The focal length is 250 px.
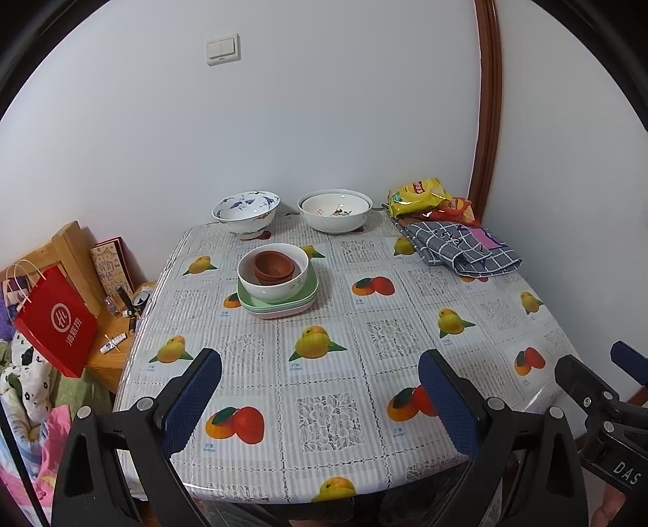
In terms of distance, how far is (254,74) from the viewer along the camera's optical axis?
46.9 cm

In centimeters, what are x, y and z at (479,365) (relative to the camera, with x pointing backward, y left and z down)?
(-33.0, -25.9, 13.6)

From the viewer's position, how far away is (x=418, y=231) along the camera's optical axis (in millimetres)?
548

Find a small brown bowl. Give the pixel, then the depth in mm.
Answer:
[273, 266], 447 mm

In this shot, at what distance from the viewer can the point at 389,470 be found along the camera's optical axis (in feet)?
0.755

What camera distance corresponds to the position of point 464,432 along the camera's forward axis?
2.57 inches

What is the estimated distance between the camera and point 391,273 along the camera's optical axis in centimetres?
50.9

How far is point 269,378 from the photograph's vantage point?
1.097 ft

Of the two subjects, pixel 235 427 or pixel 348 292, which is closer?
pixel 235 427

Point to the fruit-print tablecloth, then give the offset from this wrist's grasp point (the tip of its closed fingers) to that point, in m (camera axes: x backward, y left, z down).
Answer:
(324, 365), offset (-0.221, -0.006, 0.087)

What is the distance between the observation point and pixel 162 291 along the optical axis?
1.563ft

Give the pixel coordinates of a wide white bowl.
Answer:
(335, 210)

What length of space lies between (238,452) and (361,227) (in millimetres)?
587

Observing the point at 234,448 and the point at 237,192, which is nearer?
the point at 234,448

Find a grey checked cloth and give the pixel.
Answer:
[462,248]

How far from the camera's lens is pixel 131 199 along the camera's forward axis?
1.993 ft

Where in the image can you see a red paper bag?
[55, 320]

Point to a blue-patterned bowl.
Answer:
(245, 212)

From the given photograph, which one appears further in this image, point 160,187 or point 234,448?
point 160,187

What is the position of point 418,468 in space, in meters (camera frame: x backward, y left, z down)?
(-0.229, -0.121, 0.230)

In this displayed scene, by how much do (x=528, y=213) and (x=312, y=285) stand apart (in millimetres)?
684

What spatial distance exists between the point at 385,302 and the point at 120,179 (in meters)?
0.850

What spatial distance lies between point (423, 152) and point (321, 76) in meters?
0.389
